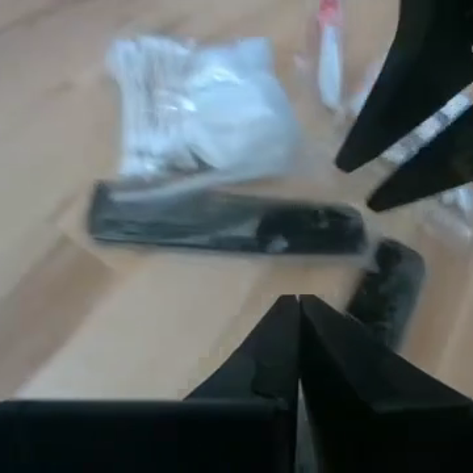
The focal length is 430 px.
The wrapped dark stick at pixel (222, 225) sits 18.9 cm from the camera.
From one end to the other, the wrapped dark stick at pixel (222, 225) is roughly 12.7 cm.
